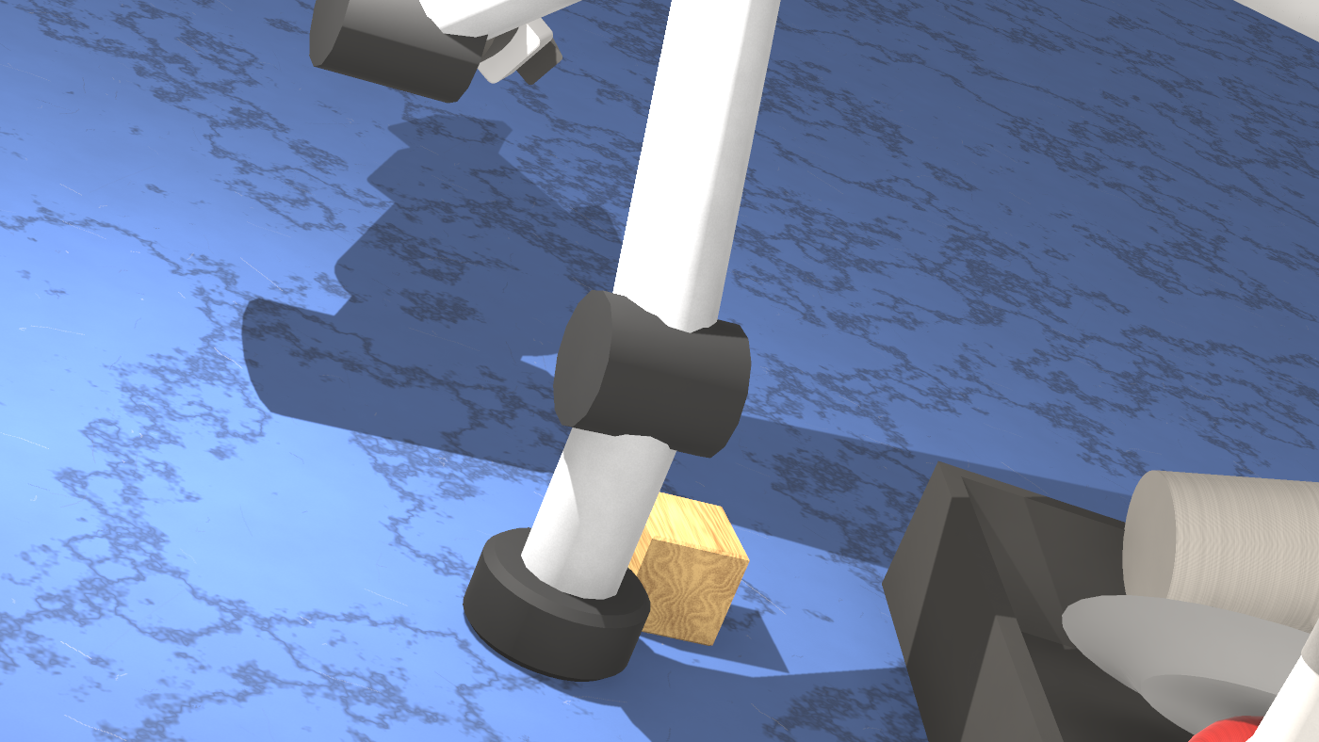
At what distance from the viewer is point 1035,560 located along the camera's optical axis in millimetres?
1383

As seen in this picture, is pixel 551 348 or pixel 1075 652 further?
pixel 551 348

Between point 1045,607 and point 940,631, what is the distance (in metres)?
0.130

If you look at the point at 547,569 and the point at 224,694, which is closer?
the point at 224,694

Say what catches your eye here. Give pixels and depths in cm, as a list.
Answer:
- block [688,568]: 123.1 cm

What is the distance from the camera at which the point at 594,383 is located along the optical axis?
112.3 cm

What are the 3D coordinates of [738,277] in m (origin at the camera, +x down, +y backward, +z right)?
(-0.062, -1.758, 0.052)

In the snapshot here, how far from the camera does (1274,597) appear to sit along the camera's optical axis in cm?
131.7

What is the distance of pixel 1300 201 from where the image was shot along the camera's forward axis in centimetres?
260.1

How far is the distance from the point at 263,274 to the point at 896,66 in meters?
1.132

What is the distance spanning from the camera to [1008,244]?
2074 millimetres

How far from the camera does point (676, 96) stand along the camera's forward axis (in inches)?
45.14

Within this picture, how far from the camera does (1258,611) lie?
1322 mm

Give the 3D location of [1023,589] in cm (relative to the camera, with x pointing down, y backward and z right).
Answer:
(11.4, -138.9, 18.9)

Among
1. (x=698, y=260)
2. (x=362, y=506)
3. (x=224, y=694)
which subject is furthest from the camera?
(x=362, y=506)

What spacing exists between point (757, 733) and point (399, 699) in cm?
17.8

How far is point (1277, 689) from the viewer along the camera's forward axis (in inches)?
46.56

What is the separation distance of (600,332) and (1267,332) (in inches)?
43.93
